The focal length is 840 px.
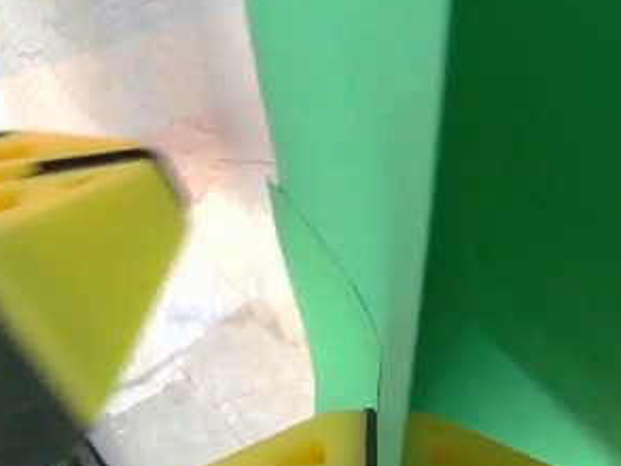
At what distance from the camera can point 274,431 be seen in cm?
20.0

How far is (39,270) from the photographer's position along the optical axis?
124 millimetres

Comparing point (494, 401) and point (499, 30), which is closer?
point (499, 30)

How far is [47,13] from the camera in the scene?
0.734ft

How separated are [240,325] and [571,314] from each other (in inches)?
4.71

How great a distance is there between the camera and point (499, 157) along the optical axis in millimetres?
78

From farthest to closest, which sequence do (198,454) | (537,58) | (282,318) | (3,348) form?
(198,454) → (282,318) → (3,348) → (537,58)

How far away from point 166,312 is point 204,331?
0.028m

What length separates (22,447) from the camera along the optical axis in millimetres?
130

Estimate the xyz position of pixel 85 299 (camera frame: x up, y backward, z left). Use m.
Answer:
(-0.010, -0.130, 0.034)

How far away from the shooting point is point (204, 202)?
0.592 feet

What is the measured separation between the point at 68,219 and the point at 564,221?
0.080 m

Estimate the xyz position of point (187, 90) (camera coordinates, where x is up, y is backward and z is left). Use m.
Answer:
(0.028, -0.164, 0.024)

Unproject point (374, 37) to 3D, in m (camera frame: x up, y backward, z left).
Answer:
(0.024, -0.098, -0.008)

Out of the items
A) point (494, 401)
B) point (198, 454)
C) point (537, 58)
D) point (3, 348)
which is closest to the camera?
point (537, 58)

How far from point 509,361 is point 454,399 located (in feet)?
0.040

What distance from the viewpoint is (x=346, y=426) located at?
87 millimetres

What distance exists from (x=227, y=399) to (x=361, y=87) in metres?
0.134

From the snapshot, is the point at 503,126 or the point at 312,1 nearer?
the point at 503,126

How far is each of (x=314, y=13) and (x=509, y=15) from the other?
4.4 cm

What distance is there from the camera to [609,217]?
0.237 feet

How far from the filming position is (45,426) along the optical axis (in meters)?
0.130

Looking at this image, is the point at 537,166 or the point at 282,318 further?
the point at 282,318
